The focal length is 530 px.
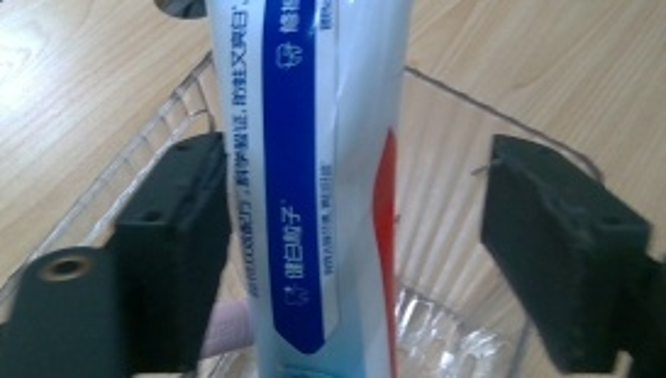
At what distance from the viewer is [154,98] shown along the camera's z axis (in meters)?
0.26

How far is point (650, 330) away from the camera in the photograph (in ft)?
0.24

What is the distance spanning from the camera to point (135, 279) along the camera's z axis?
3.04 inches

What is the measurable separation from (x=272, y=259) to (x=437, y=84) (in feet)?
0.21

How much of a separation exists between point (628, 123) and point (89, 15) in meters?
0.29

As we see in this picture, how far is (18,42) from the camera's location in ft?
0.92

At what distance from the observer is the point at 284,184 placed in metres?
0.10

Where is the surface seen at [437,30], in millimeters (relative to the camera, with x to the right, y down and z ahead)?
(57, -86, 286)

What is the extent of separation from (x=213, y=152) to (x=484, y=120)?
6.8 centimetres

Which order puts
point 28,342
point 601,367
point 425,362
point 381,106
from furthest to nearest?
1. point 425,362
2. point 381,106
3. point 601,367
4. point 28,342

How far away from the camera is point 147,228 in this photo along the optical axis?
7.5 centimetres

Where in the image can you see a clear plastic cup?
(454, 367)

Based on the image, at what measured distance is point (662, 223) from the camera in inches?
8.93

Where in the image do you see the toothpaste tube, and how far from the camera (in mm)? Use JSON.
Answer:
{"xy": [325, 135], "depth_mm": 105}

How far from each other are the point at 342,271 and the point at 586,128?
7.45 inches

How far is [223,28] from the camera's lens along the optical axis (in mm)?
101

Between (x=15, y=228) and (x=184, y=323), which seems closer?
(x=184, y=323)

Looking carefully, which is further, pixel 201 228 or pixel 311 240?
pixel 311 240

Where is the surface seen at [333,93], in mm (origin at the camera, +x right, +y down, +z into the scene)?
(0, -19, 103)
